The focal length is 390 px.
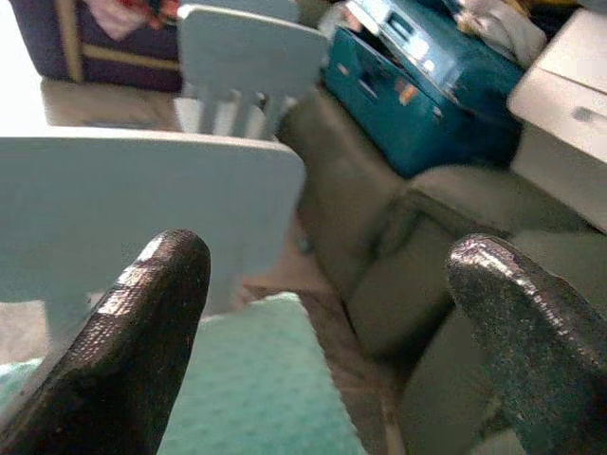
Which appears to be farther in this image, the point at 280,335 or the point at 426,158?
the point at 426,158

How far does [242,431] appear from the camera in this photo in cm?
38.7

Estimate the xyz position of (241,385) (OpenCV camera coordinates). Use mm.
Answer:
(-74, 177, 421)

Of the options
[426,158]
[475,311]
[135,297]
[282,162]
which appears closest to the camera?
[135,297]

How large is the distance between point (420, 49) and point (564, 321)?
91.2cm

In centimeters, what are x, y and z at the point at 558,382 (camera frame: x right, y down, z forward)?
(4.3, 2.7, 6.5)

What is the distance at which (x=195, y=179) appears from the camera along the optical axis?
0.442 metres

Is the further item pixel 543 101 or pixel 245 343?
pixel 543 101

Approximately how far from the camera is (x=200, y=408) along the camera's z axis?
0.391 m

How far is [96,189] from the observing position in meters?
0.399

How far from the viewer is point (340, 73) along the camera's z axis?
1.153 metres

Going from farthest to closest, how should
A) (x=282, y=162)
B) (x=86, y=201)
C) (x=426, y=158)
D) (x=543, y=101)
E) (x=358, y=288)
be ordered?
1. (x=358, y=288)
2. (x=426, y=158)
3. (x=543, y=101)
4. (x=282, y=162)
5. (x=86, y=201)

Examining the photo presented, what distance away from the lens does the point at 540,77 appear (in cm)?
70.7

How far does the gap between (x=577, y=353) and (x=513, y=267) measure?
0.021 meters

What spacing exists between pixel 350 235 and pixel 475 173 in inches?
12.65

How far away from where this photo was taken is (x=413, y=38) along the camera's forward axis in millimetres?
880

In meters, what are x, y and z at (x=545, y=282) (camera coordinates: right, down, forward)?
(0.045, 0.011, 0.073)

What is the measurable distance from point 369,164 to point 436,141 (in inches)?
7.18

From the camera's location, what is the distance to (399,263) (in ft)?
2.823

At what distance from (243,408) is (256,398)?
0.68 inches

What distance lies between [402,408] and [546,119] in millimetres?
668

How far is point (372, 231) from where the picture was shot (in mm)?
887

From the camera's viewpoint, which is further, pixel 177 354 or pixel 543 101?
pixel 543 101
